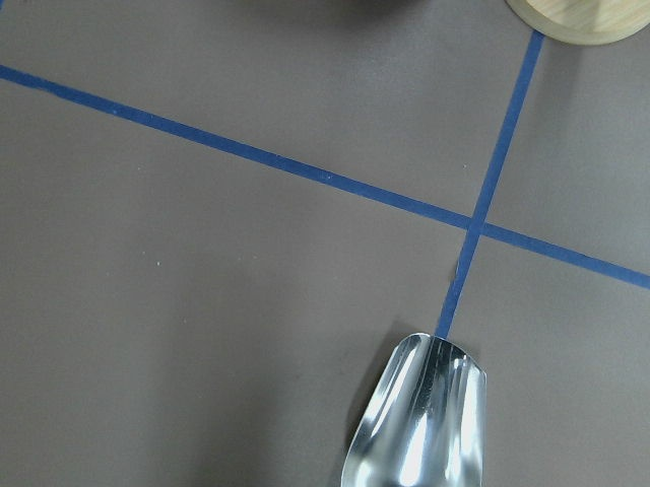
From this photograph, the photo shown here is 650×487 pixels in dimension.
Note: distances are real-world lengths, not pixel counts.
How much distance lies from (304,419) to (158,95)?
0.882 ft

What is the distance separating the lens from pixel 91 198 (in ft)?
1.161

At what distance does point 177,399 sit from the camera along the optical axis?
1.157ft

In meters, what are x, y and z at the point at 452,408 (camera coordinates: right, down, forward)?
(0.091, 0.120, 0.337)

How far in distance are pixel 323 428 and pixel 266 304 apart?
0.103m

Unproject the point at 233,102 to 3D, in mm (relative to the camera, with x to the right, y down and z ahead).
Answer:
(-71, -106, 357)

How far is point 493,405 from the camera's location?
1.176 ft

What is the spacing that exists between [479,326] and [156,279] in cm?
24.7

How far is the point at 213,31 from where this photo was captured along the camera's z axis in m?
0.358

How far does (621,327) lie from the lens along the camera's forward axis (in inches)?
14.21

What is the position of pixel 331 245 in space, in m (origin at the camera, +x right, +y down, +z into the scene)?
(0.004, 0.002, 0.357)

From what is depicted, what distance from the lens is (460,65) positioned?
1.187 ft

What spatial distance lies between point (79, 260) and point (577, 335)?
1.255 ft

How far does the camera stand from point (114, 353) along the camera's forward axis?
0.352 m

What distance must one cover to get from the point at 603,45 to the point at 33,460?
1.769ft

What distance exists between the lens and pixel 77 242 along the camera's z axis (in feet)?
1.158

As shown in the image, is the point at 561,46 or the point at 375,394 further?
the point at 561,46

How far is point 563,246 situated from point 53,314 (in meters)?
0.390

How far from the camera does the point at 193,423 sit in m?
0.353
